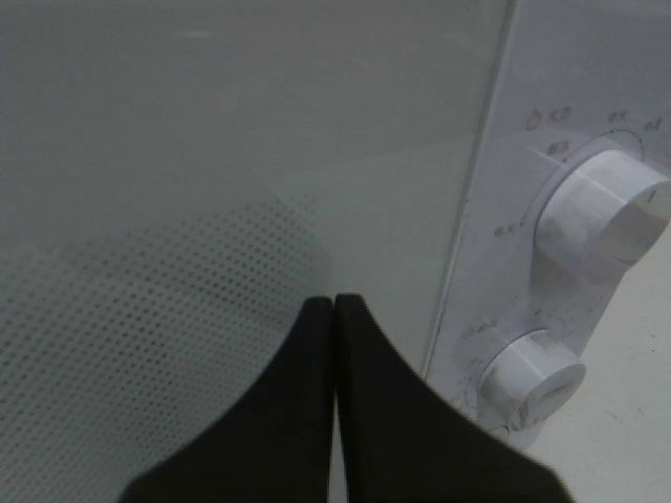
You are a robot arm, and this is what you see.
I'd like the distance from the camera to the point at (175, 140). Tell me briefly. The camera is separated from the point at (175, 140) by 10.2 cm.
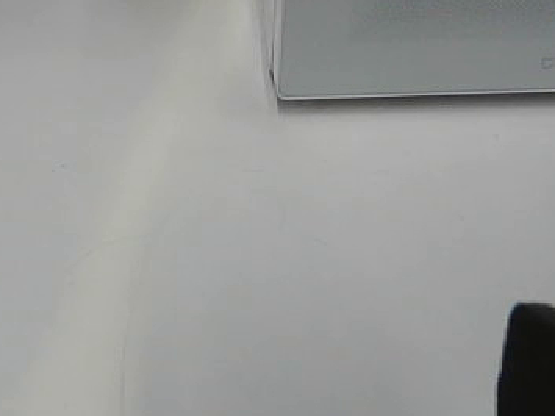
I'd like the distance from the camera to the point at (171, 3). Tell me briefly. The camera is separated from the point at (171, 3) by 63.0 cm.
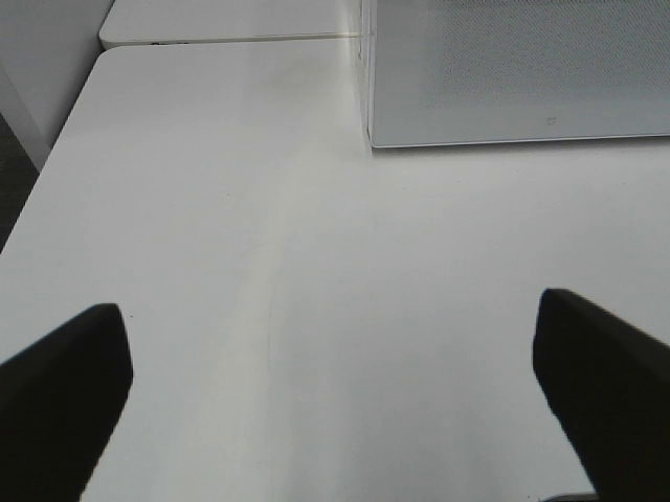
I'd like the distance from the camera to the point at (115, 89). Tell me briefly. The camera is separated from the point at (115, 89) by 64.2 cm.
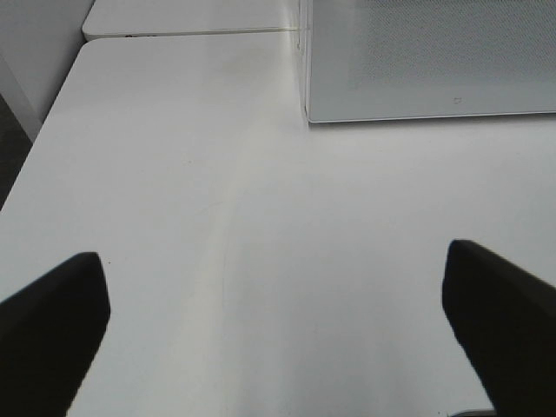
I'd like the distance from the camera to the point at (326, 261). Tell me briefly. The camera is separated from the point at (326, 261) by 41.6 cm.
